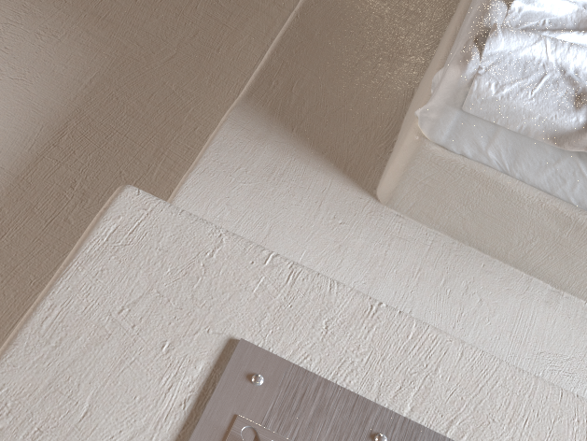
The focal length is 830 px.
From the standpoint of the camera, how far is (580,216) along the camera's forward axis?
5.58ft

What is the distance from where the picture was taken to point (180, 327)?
46.1 inches

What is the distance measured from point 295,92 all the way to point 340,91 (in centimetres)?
12

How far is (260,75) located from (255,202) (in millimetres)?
399

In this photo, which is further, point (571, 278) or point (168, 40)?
point (168, 40)

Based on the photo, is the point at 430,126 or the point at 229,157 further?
the point at 229,157

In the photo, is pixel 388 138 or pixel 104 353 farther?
pixel 388 138

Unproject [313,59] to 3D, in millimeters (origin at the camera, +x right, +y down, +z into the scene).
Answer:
(48, -408, 2127)

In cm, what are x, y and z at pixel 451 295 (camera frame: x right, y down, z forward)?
(34, 16, 179)

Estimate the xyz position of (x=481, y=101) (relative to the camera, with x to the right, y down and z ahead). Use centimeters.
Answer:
(35, -22, 159)

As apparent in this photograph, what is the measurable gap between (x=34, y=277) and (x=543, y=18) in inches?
47.4

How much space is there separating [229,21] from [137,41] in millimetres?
291

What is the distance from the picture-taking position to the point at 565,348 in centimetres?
178

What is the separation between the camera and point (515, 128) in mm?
1594

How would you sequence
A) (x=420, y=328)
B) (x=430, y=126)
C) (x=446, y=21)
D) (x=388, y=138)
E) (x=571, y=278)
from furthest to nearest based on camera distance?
(x=446, y=21) → (x=388, y=138) → (x=571, y=278) → (x=430, y=126) → (x=420, y=328)

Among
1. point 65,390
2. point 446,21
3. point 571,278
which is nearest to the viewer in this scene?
point 65,390

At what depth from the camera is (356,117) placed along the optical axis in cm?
204

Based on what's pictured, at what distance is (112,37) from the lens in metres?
2.30

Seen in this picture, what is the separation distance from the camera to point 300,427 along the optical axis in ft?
3.66

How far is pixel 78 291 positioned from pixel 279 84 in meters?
1.02

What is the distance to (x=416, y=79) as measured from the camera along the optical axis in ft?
7.10

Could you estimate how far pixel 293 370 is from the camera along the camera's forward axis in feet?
3.82

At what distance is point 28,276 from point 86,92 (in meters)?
0.58
